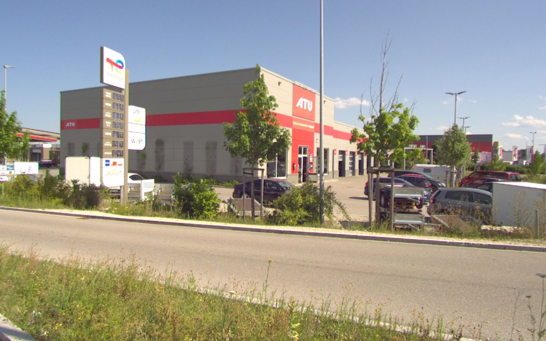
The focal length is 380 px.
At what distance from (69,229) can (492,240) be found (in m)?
10.6

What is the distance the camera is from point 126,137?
15607 millimetres

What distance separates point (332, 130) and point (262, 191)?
3188cm

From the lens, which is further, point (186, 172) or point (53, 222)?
point (186, 172)

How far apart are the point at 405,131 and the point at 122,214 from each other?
952 cm

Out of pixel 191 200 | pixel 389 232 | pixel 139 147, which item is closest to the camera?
pixel 389 232

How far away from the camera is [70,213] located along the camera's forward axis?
12567mm

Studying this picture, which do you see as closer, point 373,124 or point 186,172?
point 373,124

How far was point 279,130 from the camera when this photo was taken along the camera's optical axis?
12.8 metres

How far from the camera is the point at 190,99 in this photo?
31.6 metres

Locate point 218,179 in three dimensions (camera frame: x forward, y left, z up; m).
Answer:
(30.30, 4.40, -0.71)

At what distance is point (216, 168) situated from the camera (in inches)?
1200

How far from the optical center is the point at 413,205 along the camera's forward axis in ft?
48.8

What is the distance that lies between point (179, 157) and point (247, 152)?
19.8 m

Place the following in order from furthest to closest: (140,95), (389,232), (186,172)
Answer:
(140,95), (186,172), (389,232)

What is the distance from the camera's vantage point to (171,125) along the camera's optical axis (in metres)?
32.5

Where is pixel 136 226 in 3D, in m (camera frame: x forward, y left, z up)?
(10.10, 3.72, -1.49)

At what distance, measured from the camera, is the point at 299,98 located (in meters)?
35.3

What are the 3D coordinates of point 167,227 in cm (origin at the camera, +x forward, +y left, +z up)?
(1030, 292, -152)

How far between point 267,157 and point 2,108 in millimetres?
15870

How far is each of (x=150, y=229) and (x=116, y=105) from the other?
7.29 m

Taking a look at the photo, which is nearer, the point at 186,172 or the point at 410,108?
the point at 410,108

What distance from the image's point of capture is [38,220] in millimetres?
11483
